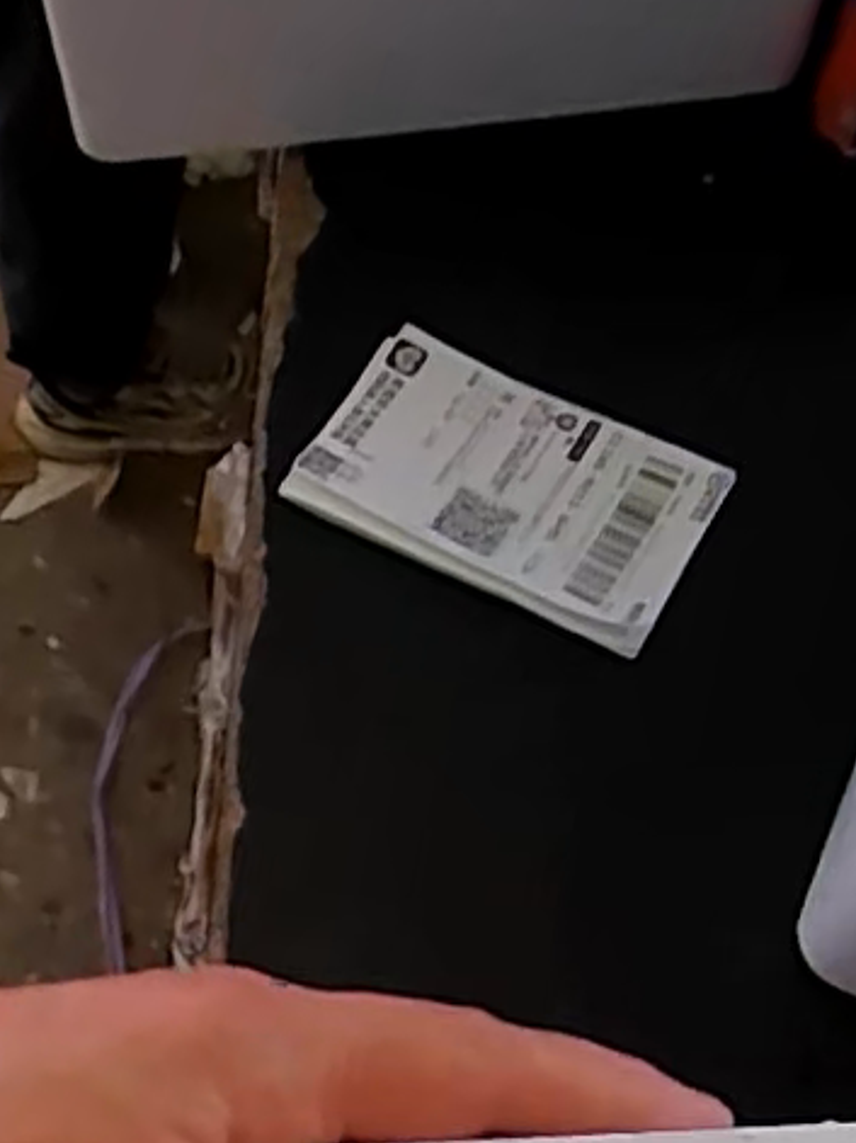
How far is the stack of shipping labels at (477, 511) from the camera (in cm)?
48.5
